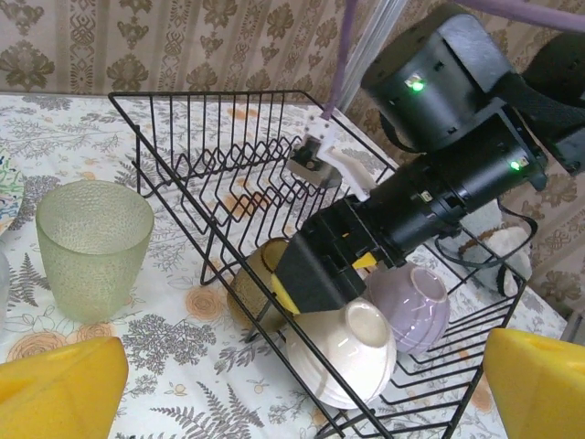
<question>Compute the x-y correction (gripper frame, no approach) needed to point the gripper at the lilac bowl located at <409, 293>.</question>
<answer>Right by 12.4 centimeters and down by 17.4 centimeters.</answer>
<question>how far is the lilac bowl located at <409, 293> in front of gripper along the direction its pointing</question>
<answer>25.2 centimeters.</answer>
